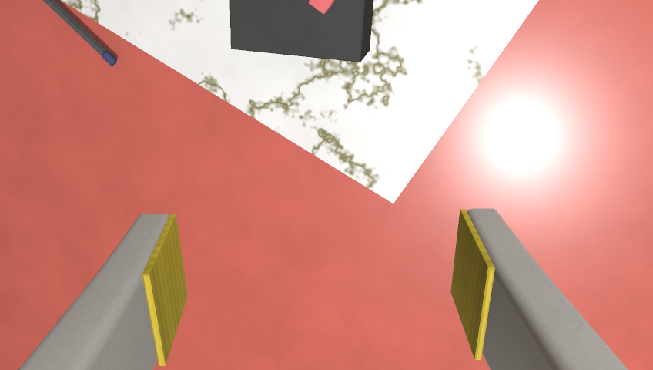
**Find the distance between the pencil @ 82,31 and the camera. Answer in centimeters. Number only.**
48.2

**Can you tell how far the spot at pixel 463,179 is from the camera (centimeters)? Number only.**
47.0

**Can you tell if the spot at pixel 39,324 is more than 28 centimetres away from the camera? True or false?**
true

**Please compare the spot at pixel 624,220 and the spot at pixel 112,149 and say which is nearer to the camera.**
spot at pixel 624,220

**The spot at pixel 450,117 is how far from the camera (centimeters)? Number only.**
44.9

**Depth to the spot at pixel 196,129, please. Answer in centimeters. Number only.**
50.7

